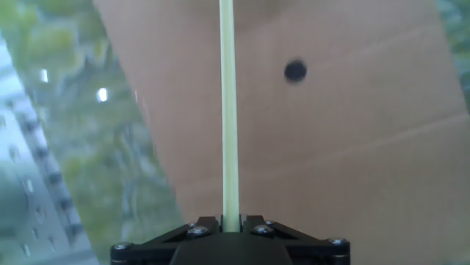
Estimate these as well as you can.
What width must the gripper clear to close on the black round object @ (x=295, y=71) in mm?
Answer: 25
